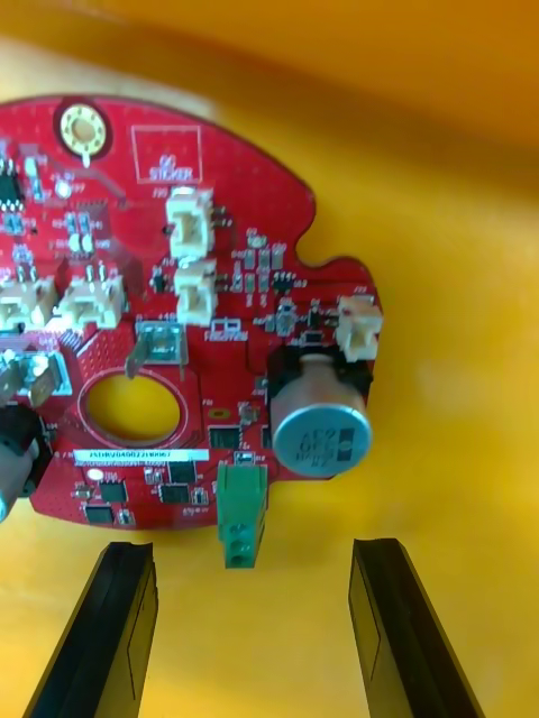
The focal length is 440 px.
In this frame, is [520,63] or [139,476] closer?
[520,63]

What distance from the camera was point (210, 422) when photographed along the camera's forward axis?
0.088 meters

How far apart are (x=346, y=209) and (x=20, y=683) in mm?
166

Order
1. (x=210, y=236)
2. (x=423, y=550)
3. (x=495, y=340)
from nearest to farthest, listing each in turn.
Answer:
(x=210, y=236), (x=495, y=340), (x=423, y=550)

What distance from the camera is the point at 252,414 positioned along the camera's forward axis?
0.087 m

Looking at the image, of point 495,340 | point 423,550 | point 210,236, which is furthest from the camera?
point 423,550

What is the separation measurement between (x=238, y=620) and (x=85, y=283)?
104 millimetres

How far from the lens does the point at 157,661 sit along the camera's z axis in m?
0.131

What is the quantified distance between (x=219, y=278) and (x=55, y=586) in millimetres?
100

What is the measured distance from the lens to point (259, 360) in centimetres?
8.1

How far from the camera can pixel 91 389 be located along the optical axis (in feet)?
0.281

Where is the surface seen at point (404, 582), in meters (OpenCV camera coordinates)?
(0.029, 0.046, 0.086)

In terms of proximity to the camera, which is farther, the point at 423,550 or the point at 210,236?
the point at 423,550

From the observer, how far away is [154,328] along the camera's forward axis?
7.7 cm

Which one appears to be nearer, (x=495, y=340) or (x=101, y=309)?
(x=101, y=309)

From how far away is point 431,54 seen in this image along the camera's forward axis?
2.77 inches

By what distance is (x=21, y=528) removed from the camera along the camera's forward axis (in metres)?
0.108

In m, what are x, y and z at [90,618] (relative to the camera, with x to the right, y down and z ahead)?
(-0.030, 0.048, 0.078)

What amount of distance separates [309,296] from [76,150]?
0.041 metres

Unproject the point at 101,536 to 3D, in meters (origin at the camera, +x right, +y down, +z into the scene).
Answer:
(-0.039, 0.047, 0.110)

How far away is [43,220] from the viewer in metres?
0.067

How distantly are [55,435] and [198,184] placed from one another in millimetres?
59

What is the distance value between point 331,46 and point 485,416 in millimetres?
79
